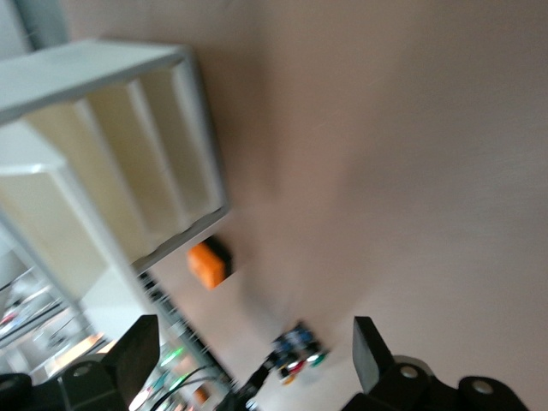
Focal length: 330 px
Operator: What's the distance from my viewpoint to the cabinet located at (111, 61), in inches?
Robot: 17.0 in or so.
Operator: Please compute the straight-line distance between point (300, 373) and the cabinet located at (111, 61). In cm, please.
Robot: approx 71.1 cm
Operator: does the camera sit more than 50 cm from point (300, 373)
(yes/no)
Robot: yes
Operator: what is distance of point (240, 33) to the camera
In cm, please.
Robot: Somewhere near 36.7 cm.
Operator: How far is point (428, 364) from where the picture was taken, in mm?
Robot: Depth: 419 mm.
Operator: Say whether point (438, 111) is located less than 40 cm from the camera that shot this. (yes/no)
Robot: yes
